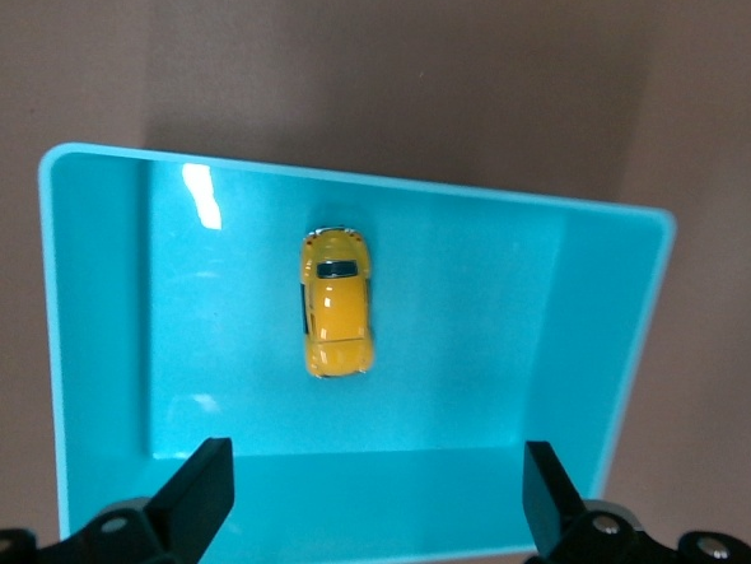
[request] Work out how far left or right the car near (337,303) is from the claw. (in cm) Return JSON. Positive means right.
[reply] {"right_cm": -3.7}
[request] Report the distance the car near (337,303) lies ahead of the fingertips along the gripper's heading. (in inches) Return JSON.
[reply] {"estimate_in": 6.0}
